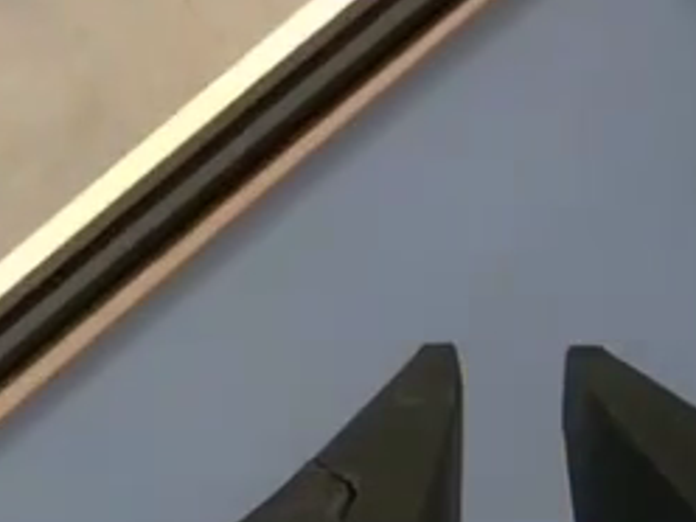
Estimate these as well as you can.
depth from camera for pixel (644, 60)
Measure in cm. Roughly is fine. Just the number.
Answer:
31
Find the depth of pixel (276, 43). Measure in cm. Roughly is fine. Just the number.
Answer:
34
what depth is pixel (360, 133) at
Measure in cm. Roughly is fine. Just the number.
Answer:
33
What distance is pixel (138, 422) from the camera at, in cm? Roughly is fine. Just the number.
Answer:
33
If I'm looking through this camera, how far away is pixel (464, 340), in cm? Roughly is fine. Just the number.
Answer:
30
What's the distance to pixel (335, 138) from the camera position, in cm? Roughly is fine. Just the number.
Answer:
33
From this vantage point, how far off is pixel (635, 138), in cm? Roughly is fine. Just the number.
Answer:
30
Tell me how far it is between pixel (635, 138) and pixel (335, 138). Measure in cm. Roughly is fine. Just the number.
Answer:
11
